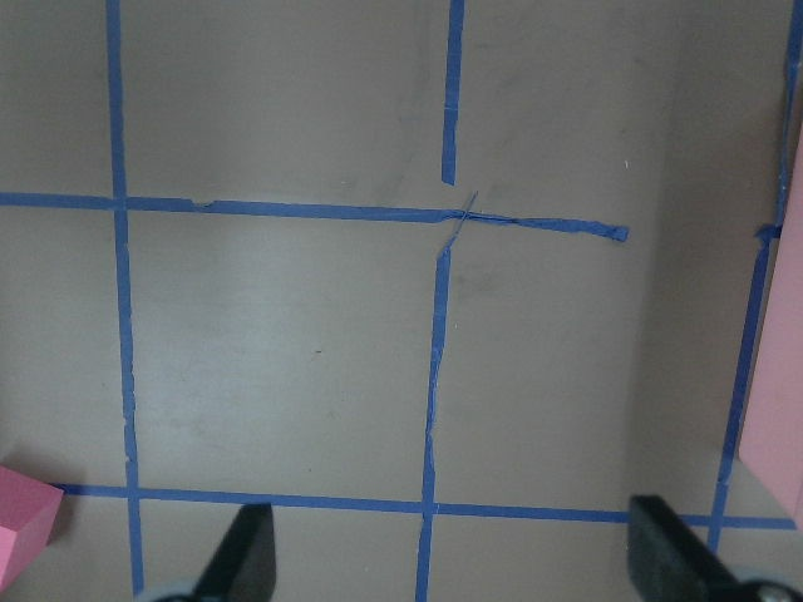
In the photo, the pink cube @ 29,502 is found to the left of the gripper.
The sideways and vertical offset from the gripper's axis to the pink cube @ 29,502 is 12.0 in to the left and 5.0 in down.
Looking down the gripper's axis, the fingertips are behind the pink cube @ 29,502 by 10.7 in.
